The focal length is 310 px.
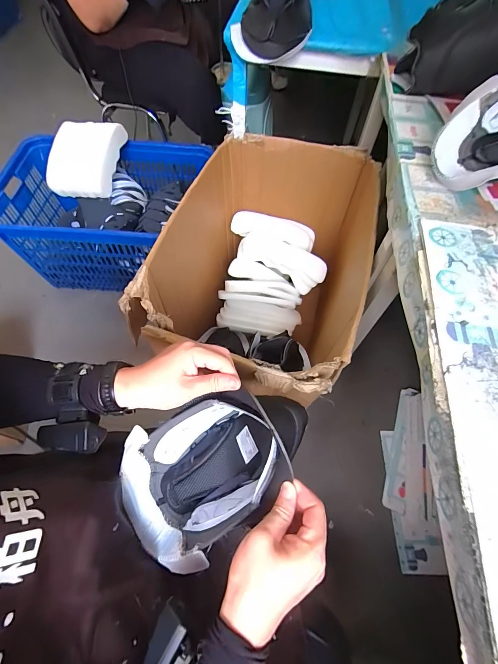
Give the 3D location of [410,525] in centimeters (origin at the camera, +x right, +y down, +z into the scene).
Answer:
(47.7, 57.3, 91.7)

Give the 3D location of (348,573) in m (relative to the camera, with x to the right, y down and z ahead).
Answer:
(0.283, 0.686, 0.882)

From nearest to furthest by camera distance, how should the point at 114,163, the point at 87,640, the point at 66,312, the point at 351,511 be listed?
the point at 87,640 < the point at 351,511 < the point at 114,163 < the point at 66,312

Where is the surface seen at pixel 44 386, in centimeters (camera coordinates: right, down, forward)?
(-22.7, 6.1, 34.4)

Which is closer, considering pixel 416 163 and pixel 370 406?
pixel 416 163

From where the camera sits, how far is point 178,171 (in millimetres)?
1247

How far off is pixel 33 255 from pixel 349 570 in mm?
1432

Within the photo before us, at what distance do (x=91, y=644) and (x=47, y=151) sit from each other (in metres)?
1.47

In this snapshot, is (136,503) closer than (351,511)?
Yes

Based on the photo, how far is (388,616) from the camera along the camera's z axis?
2.619 feet

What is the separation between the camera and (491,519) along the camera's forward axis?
0.896 feet

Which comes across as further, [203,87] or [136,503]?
[203,87]

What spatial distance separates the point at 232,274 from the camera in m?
1.06

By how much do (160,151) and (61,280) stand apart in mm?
630

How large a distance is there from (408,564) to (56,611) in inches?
37.58

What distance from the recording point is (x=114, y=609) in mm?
326

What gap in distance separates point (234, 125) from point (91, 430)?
1071 millimetres

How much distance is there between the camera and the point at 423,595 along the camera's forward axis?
81.5cm

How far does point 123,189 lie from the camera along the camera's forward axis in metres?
1.14

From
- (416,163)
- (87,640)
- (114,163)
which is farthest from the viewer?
(114,163)

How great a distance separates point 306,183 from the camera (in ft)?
3.25

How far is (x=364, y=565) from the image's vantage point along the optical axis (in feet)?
2.93

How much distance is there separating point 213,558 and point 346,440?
791 millimetres
